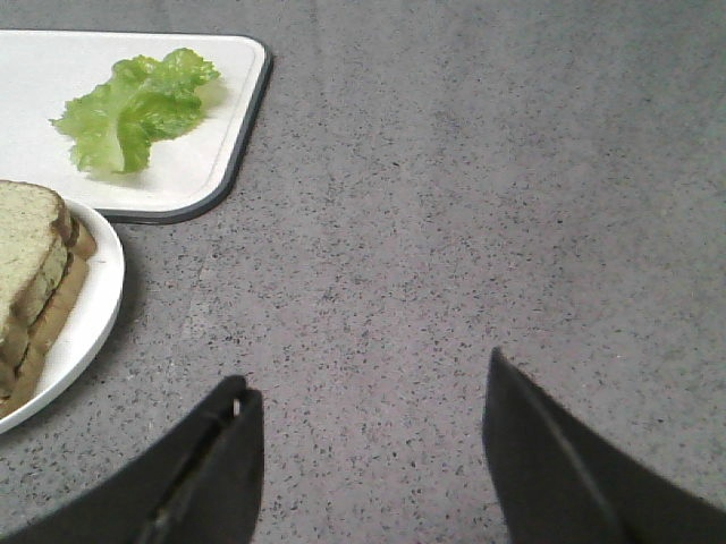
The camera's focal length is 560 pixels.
Prompt: To slide the plate seen at (x=92, y=317) away from the centre of the photo, which side of it should you push on, right or left?
Response: Right.

Prompt: Where would you grab the lettuce, its left or right side, to pull it out toward the nearest side edge of the image?
Response: Left.

